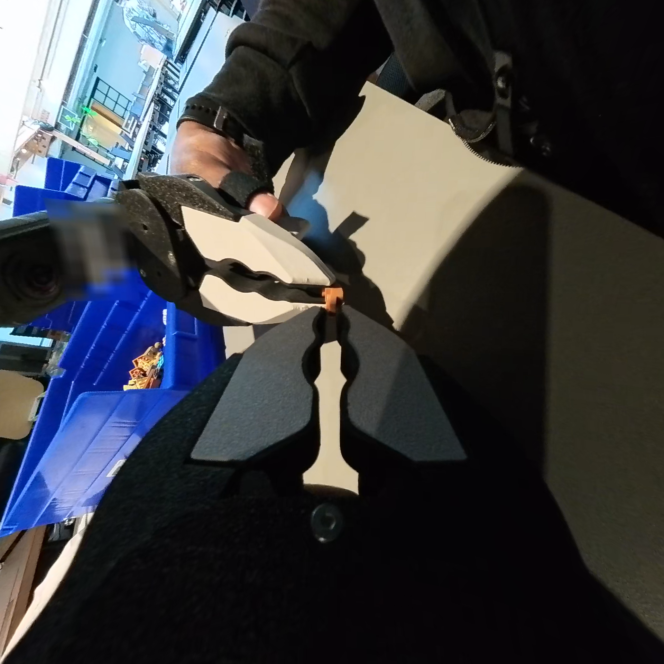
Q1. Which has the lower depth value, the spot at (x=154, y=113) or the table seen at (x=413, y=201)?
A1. The table seen at (x=413, y=201)

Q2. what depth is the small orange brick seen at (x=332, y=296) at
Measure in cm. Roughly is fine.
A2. Roughly 14 centimeters

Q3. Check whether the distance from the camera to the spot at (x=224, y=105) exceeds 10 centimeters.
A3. Yes

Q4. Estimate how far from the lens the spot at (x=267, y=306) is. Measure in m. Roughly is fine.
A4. Roughly 0.16 meters

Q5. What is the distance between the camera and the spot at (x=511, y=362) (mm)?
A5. Roughly 115 millimeters

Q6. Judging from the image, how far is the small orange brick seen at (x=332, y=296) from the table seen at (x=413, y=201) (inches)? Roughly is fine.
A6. Roughly 4 inches

